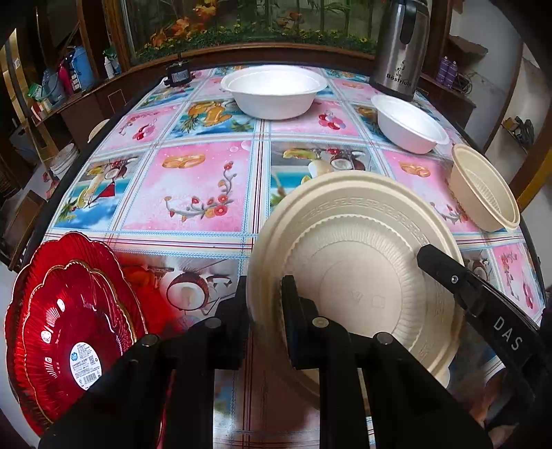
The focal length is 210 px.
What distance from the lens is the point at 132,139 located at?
0.890 ft

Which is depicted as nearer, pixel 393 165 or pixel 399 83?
pixel 393 165

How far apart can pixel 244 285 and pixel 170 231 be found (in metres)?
0.102

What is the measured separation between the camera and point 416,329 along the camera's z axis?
109mm

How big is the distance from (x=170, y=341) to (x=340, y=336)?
6.5cm

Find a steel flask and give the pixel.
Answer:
(400,51)

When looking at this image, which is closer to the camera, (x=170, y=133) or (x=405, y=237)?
(x=405, y=237)

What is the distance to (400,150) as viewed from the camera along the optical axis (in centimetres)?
24.0

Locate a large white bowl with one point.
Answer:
(274,89)

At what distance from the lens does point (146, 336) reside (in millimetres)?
64

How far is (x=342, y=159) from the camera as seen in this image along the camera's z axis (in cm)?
22.4

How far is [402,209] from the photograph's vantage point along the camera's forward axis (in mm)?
127

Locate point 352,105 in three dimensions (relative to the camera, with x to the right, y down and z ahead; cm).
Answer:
(15.5, -21.5, 31.4)

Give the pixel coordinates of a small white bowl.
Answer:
(410, 127)

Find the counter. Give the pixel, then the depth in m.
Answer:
(193,186), 0.203 m

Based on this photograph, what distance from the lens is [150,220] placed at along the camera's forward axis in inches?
7.14

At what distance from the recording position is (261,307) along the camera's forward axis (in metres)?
0.094

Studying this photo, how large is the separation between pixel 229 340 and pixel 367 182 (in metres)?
0.124

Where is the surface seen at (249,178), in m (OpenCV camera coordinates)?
(-0.016, -0.047, 0.207)

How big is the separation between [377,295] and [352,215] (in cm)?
6.1

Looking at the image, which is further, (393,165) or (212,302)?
(393,165)
